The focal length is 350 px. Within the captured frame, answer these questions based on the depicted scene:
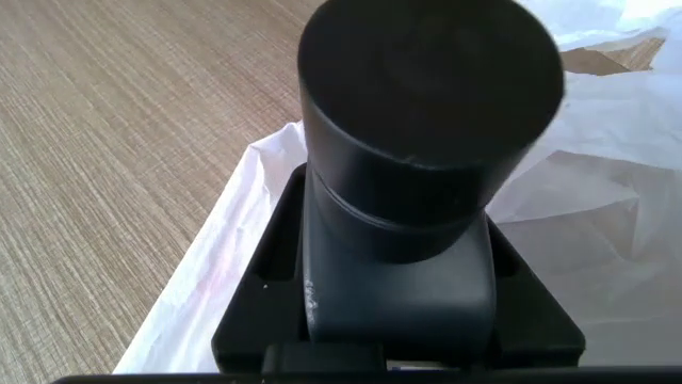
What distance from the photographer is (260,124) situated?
19.3 centimetres

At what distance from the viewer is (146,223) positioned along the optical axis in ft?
0.541

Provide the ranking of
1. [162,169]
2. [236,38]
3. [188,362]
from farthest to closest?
[236,38] > [162,169] > [188,362]

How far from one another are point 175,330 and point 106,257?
49 mm

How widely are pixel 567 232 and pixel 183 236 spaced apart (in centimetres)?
17.2

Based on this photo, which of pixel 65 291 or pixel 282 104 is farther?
pixel 282 104

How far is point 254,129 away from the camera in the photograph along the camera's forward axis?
19.1 cm

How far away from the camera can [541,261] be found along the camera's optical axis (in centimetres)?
14.5

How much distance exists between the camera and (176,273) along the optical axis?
0.506 ft

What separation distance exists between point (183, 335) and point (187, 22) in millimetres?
193

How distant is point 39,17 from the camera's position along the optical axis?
22.4cm

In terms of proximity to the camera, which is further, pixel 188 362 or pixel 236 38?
pixel 236 38

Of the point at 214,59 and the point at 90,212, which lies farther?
the point at 214,59

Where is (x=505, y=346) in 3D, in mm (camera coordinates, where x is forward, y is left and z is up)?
(66, -31, -30)

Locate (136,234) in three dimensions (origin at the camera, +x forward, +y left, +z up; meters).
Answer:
(0.162, 0.096, -0.021)

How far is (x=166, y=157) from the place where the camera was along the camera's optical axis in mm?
181

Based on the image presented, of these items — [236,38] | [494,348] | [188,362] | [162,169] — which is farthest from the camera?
[236,38]

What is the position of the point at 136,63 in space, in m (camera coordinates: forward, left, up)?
(0.210, 0.124, 0.077)

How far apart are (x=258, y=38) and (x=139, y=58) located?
0.074 metres

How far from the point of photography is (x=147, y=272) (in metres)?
0.155

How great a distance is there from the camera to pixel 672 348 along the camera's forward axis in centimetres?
13.4

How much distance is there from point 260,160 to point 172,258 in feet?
0.206

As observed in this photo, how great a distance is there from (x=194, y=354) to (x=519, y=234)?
0.480 feet
